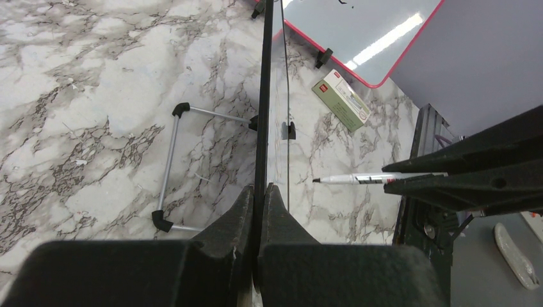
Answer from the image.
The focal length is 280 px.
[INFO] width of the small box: 0.054 meters
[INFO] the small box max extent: 0.106 meters
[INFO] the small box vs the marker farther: the small box
